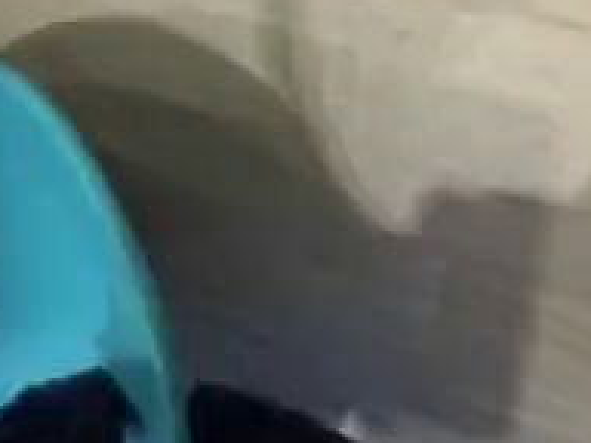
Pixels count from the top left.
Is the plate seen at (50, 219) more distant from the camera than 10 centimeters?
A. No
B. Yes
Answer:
B
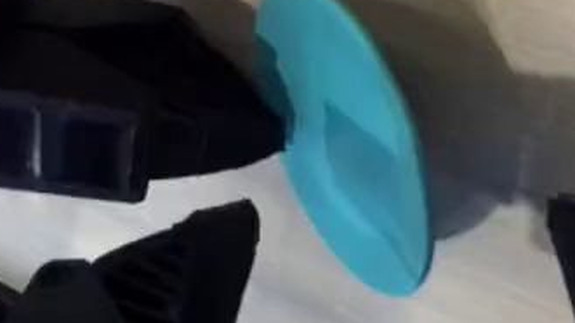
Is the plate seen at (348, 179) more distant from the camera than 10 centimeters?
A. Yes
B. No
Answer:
A
